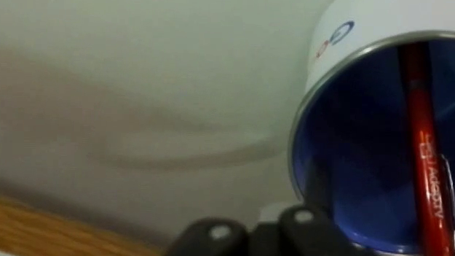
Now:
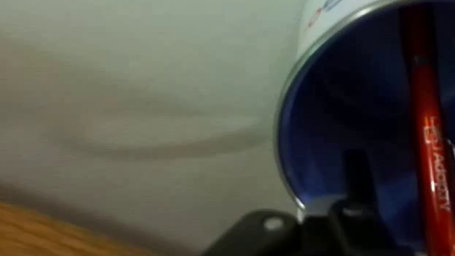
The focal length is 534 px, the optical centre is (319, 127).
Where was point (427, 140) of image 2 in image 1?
[423, 155]
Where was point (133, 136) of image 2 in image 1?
[156, 150]
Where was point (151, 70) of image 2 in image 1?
[174, 91]
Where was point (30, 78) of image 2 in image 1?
[63, 99]
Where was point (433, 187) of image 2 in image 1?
[428, 196]
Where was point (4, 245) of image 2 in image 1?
[53, 255]
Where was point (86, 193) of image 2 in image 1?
[113, 201]
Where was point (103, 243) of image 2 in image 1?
[137, 251]
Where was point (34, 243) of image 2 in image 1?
[79, 253]
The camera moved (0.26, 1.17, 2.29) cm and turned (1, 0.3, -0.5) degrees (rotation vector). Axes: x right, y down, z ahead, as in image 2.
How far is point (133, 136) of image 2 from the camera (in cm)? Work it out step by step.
Match in image 1: (156, 150)
Lens distortion: small
Without the rotation = (156, 150) rotated by (-1, -0.3, 0.5) degrees = (153, 158)
Shift in y = 158 − 136 = 22 px
Pixels from centre = 158 − 127 = 31 px
Depth = (focal length × move down − pixels from centre × move ahead) / shift = (534 × 1.17 − 31 × 2.29) / 22 = (624.78 − 70.99) / 22 = 553.79 / 22 = 25.2 cm
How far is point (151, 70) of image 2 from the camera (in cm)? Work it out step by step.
Match in image 1: (174, 91)
Lens distortion: small
Without the rotation = (174, 91) rotated by (-1, -0.3, 0.5) degrees = (171, 99)
Shift in y = 99 − 70 = 29 px
Pixels from centre = 99 − 127 = -28 px
Depth = (focal length × move down − pixels from centre × move ahead) / shift = (534 × 1.17 − (-28) × 2.29) / 29 = (624.78 − (-64.12)) / 29 = 688.9 / 29 = 23.8 cm
